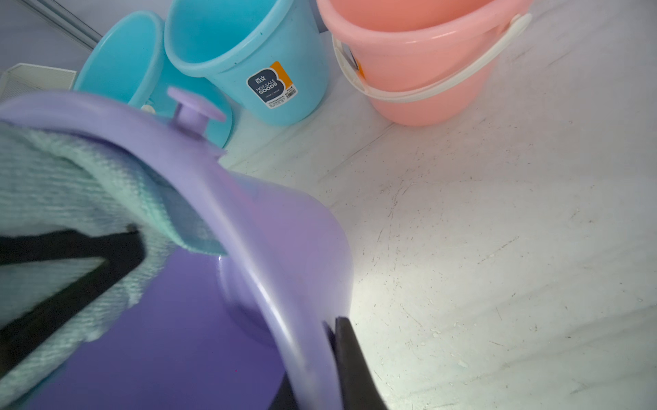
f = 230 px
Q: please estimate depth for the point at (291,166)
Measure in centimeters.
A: about 41.7 centimeters
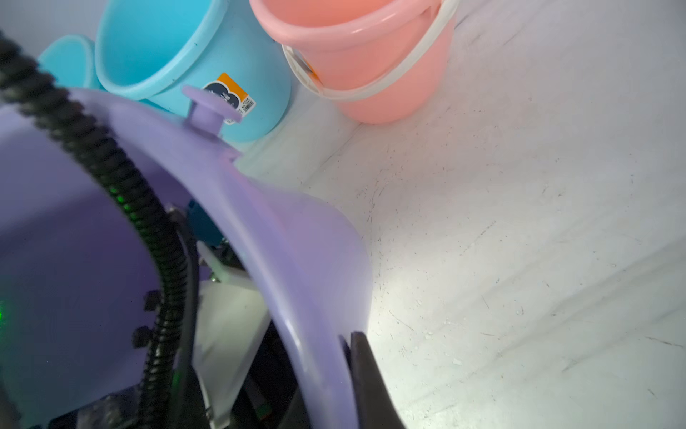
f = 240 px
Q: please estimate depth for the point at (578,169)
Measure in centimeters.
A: about 26.4 centimeters
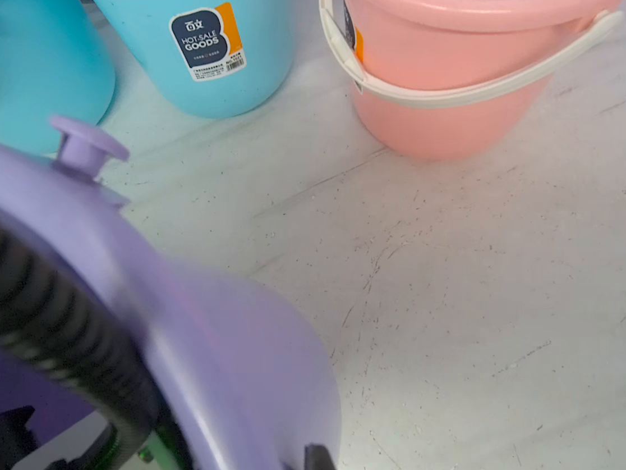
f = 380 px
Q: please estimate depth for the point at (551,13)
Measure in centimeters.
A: about 22.1 centimeters
